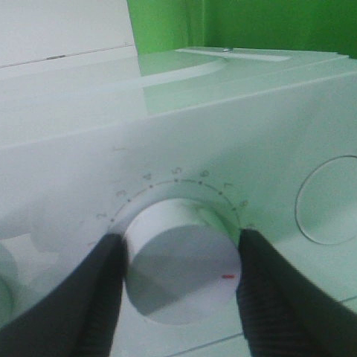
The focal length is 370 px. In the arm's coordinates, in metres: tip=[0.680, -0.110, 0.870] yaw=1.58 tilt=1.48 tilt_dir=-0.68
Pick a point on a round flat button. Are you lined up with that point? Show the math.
Round flat button: at (338, 200)
Going straight down, the gripper lands at: (174, 261)
Offset right in the picture ≈ -0.012 m, ignoring height (the point only appears right of the landing spot because of the viewpoint)
Offset up in the picture ≈ -0.003 m
Picture right, in the arm's axes = (cos(yaw), sin(yaw)) = (cos(1.58), sin(1.58)) = (-0.009, 1.000)
Picture up, in the arm's axes = (-sin(yaw), cos(yaw)) = (-1.000, -0.009)
Move = offset right * picture right + offset up * picture up = -0.012 * (-0.009, 1.000) + (-0.003) * (-1.000, -0.009) = (0.003, -0.012) m
Target = tip + move = (0.680, -0.110) + (0.003, -0.012) = (0.683, -0.122) m
Distance to move = sqrt(0.003^2 + (-0.012)^2) = 0.012 m
Lined up (within 0.02 m)? 0.012 < 0.02, so yes
